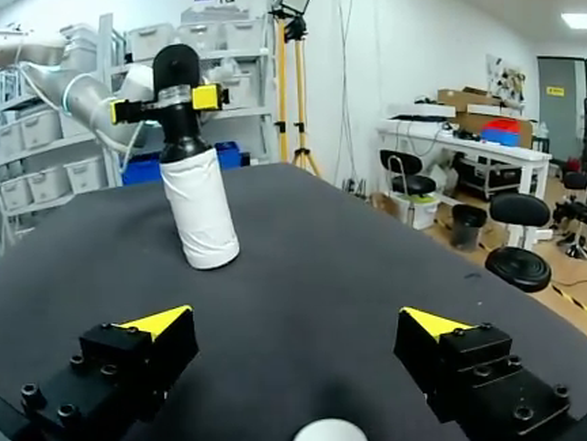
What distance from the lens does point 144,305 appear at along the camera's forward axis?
23.7cm

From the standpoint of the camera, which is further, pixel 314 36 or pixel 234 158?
pixel 314 36

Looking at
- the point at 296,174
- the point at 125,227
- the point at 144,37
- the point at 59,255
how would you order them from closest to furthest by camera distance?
the point at 59,255, the point at 125,227, the point at 296,174, the point at 144,37

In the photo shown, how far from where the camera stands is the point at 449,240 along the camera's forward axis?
188.2 centimetres

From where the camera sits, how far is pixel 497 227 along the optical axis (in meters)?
1.958

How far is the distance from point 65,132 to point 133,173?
616 mm

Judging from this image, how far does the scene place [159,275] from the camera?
289mm

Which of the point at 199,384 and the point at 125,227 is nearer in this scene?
the point at 199,384

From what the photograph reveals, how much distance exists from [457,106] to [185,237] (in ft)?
10.219

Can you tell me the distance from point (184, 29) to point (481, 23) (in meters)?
3.690

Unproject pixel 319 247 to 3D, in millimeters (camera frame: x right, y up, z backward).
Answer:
(32, -32, -344)

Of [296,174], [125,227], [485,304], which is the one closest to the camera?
[485,304]

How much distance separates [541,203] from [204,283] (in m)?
1.313

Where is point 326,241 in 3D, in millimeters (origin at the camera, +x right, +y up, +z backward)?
(41, -26, -355)

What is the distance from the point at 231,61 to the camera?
5.075ft

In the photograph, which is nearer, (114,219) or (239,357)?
(239,357)

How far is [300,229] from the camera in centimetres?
39.5

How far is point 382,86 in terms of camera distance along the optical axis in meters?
2.515

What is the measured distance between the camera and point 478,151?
1.463m

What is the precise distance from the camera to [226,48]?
167.9 cm

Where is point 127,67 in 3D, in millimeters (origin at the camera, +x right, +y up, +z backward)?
(-1102, 998, -1456)

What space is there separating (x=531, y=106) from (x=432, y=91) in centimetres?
254.5

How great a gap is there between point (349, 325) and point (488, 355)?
0.157 metres
